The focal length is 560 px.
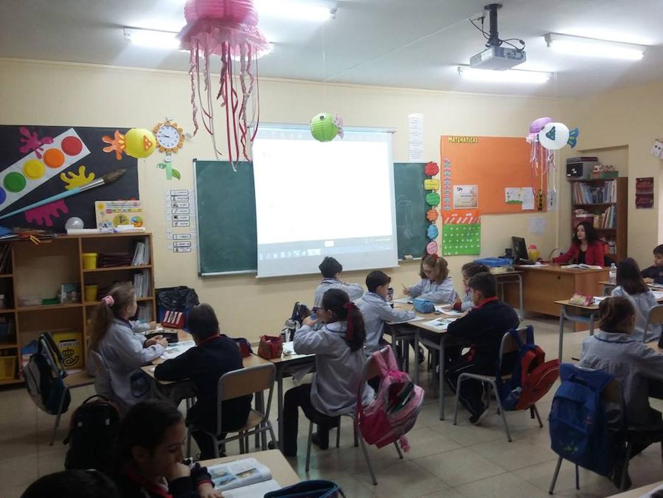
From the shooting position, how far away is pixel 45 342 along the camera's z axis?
4004mm

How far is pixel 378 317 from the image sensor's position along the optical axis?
4.32 metres

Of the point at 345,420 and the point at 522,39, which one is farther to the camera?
the point at 522,39

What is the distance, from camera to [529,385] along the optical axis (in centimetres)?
375

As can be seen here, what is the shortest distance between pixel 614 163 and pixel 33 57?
24.5 feet

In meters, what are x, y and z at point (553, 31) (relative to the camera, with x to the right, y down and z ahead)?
(1.99, -1.95, 5.01)

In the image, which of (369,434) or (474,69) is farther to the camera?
(474,69)

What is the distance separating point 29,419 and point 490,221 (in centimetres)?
609

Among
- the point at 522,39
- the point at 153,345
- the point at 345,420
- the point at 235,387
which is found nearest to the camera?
the point at 235,387

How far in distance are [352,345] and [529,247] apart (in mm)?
5556

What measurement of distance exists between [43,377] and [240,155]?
3179 millimetres

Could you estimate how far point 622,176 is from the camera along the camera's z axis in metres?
7.90

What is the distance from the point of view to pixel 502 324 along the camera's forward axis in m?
3.97

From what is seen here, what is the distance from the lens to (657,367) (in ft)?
9.61

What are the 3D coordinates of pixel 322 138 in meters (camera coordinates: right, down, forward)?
(-0.08, -1.03, 5.18)

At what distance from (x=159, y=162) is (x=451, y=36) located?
3.19m

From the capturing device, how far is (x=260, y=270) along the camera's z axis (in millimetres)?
6418

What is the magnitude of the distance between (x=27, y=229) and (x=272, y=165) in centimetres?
258

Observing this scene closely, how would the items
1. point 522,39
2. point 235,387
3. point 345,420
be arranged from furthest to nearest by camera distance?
point 522,39, point 345,420, point 235,387

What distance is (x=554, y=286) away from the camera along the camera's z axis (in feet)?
23.6

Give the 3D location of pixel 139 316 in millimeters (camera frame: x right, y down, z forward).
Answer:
(-1924, 673, 5602)

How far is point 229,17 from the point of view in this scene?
9.86ft
